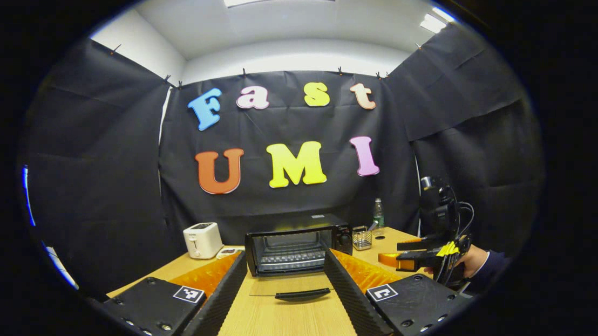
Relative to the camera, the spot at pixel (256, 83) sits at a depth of 107.5 cm.
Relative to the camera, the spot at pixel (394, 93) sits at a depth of 114.5 cm.
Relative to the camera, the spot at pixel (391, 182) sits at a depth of 100.7 cm.
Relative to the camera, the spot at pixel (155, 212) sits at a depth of 70.1 cm.
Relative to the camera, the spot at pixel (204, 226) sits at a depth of 68.3 cm.
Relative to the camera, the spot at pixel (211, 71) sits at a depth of 117.9 cm.
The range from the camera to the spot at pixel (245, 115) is 101.9 cm.
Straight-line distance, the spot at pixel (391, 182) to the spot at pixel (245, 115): 105.4 cm.
